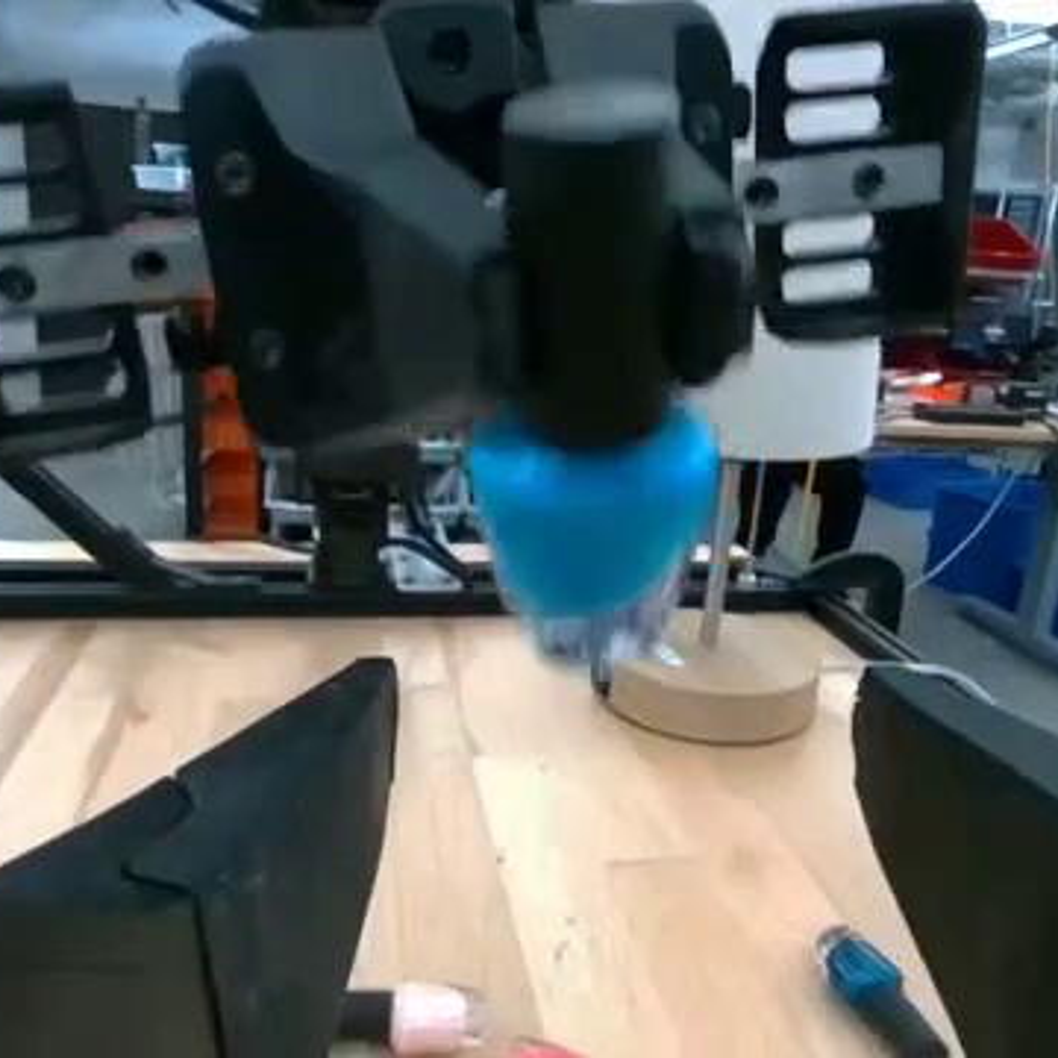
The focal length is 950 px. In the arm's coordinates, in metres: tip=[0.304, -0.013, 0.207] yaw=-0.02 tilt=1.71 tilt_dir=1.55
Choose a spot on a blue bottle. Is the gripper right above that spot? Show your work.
Blue bottle: pixel (589, 504)
Where the gripper would land: (618, 694)
Offset right in the image ~ -0.006 m
Offset up in the image ~ -0.012 m (as if seen from straight overhead; perspective puts the point's pixel above the landing spot)
Image right, in the arm's axes = (cos(yaw), sin(yaw)) = (cos(-0.02), sin(-0.02)) = (1.000, -0.020)
Image up, in the arm's axes = (-sin(yaw), cos(yaw)) = (0.020, 1.000)
Move = offset right * image right + offset up * image up = -0.006 * (1.000, -0.020) + (-0.012) * (0.020, 1.000) = (-0.006, -0.012) m
New position = tip + move = (0.304, -0.013) + (-0.006, -0.012) = (0.298, -0.025) m
Length of the move = sqrt((-0.006)**2 + (-0.012)**2) = 0.013 m
Lined up (within 0.02 m)? 0.013 < 0.02, so yes
